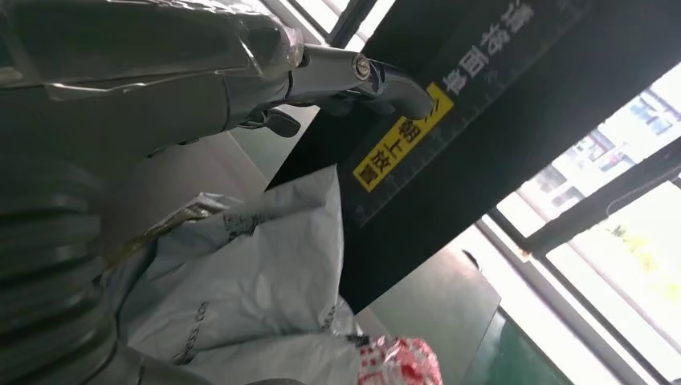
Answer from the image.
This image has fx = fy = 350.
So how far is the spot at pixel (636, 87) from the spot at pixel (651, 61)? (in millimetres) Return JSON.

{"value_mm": 13}

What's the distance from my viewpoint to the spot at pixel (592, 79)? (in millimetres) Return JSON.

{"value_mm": 196}

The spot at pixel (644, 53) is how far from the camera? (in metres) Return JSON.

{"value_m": 0.18}

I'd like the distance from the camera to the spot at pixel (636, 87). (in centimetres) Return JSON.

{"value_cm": 19}

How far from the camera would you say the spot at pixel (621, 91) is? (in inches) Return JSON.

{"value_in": 8}

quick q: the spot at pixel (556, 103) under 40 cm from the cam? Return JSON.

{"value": true}

